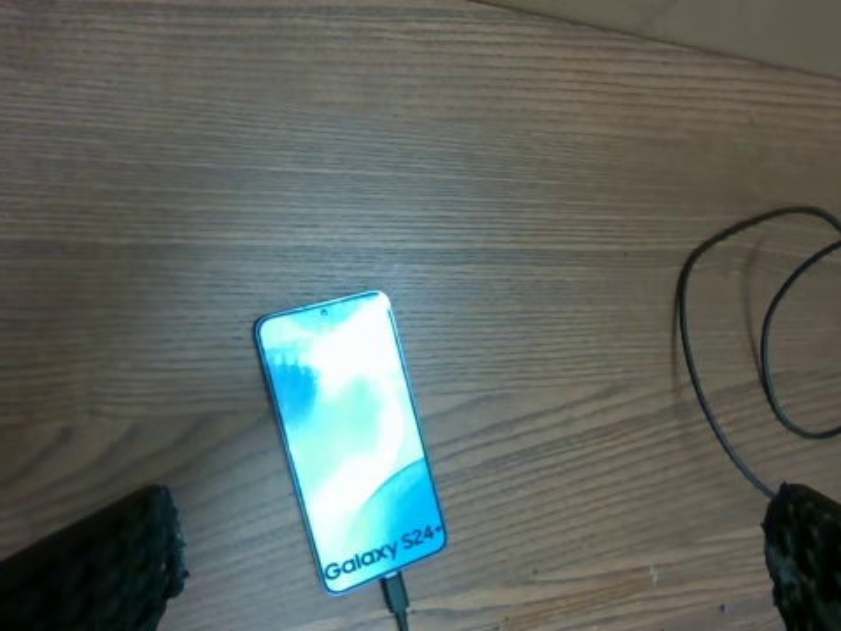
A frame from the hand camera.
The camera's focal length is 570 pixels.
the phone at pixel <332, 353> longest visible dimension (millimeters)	156
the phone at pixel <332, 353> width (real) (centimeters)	7
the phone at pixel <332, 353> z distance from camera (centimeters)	31
